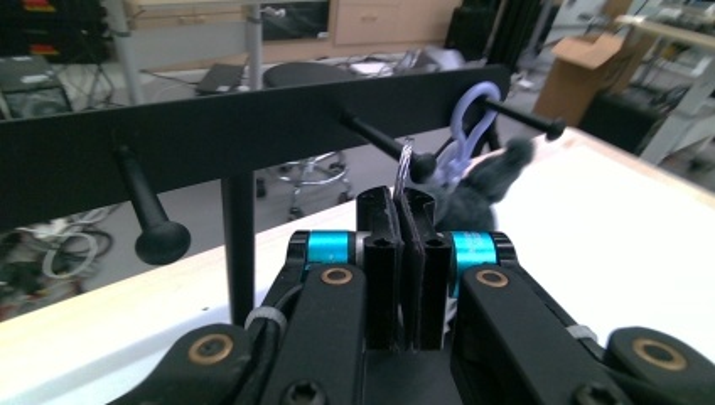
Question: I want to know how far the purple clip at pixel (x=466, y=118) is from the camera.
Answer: The purple clip at pixel (x=466, y=118) sits about 0.161m away.

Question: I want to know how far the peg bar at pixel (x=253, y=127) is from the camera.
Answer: It's 0.106m away.

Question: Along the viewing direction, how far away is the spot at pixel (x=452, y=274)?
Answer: Maybe 0.082m.

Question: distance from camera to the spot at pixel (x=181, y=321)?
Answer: Somewhere near 0.268m.

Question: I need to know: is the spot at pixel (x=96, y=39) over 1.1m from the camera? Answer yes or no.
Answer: Yes.

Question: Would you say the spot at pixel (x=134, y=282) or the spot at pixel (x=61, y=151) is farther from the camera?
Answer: the spot at pixel (x=134, y=282)

